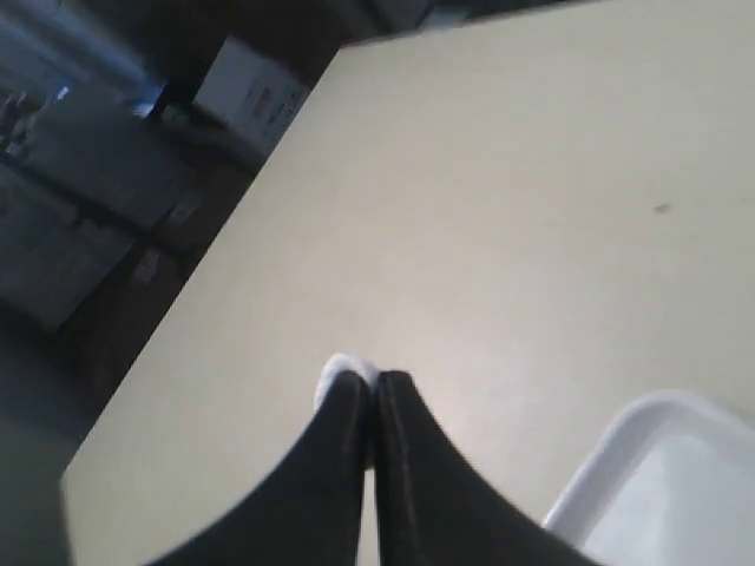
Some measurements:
how far to strafe and how far to raise or lower to aim at the white tray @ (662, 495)
Options: right 14 centimeters, up 13 centimeters | right 14 centimeters, down 13 centimeters | left 14 centimeters, up 13 centimeters | left 14 centimeters, down 13 centimeters
right 14 centimeters, down 13 centimeters
How far does the TCP still need to travel forward to reach the level of the white tray?
Options: 7 centimeters | 3 centimeters | 12 centimeters | 4 centimeters
12 centimeters
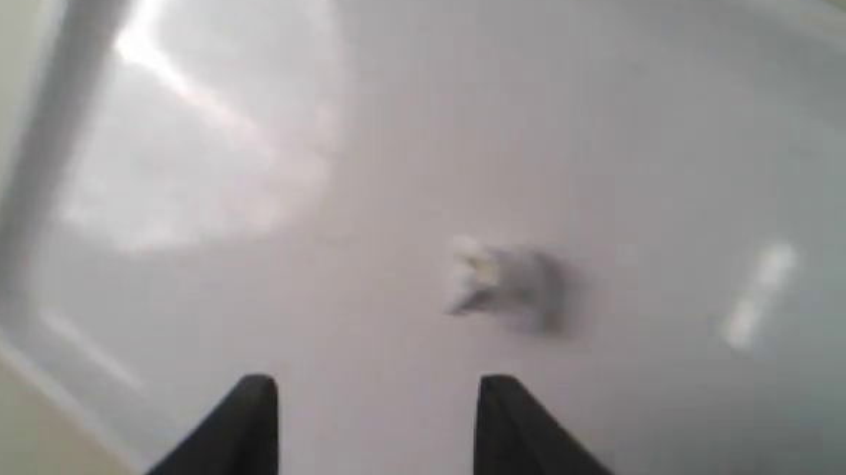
how far to strafe and how far to raise or lower to aim at the white tray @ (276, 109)
Options: right 2 centimeters, up 4 centimeters | left 2 centimeters, down 4 centimeters | right 2 centimeters, down 4 centimeters | left 2 centimeters, up 4 centimeters
left 2 centimeters, up 4 centimeters
How far does the TCP still need to travel forward to reach the level of the white tray?
Options: 14 centimeters | 7 centimeters
7 centimeters
